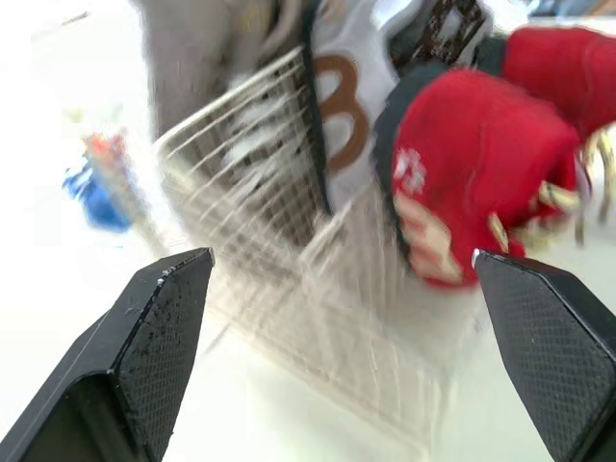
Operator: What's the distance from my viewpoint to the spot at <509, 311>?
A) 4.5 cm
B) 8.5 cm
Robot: B
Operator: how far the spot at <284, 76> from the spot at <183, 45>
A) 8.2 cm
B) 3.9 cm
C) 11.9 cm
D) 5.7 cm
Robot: D
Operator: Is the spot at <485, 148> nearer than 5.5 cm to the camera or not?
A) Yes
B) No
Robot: B
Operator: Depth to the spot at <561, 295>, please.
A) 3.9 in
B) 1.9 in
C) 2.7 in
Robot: C
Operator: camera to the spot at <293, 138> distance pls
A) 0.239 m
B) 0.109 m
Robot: A
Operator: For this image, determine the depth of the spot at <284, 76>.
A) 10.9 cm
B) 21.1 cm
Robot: B
